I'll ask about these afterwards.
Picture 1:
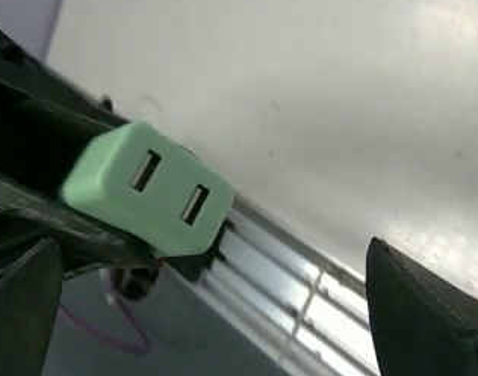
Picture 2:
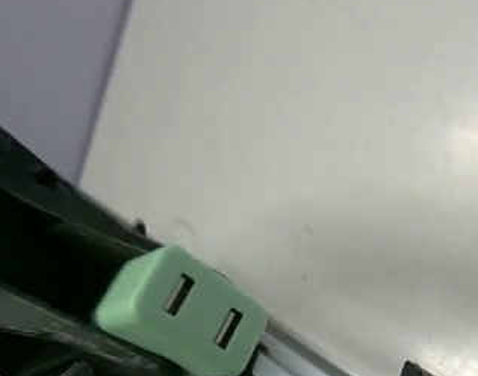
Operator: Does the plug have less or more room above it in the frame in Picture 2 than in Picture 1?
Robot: more
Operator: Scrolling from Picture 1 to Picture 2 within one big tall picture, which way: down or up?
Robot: up
